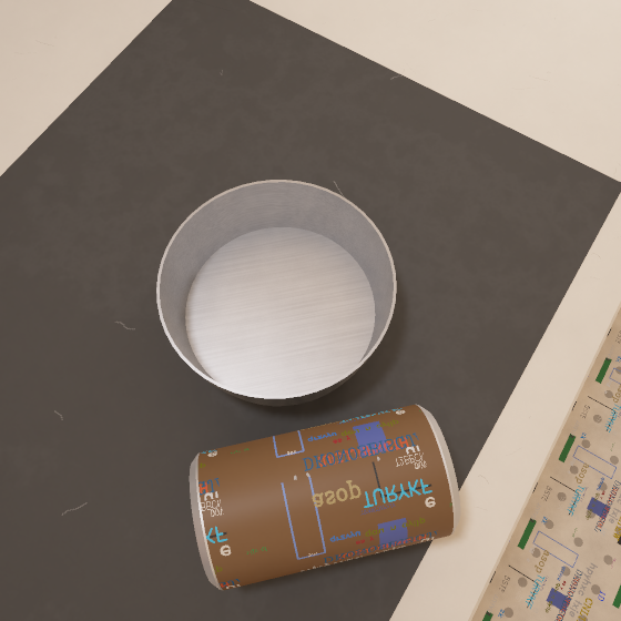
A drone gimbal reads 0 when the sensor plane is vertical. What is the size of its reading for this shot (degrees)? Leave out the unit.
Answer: 68
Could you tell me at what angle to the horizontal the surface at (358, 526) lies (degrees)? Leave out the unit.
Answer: 37
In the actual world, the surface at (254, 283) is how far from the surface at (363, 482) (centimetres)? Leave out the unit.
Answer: 15.5
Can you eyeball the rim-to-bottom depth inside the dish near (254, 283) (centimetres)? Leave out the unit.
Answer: 4.3
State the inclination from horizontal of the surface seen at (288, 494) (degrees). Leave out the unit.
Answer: 0
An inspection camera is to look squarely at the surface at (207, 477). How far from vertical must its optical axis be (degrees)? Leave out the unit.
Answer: 29
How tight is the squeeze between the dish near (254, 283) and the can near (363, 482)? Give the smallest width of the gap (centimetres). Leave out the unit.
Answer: 1.6
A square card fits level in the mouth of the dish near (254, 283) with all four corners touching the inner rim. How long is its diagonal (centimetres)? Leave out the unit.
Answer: 12.9
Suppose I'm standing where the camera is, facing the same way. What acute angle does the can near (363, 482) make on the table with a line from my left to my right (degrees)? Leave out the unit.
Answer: 13
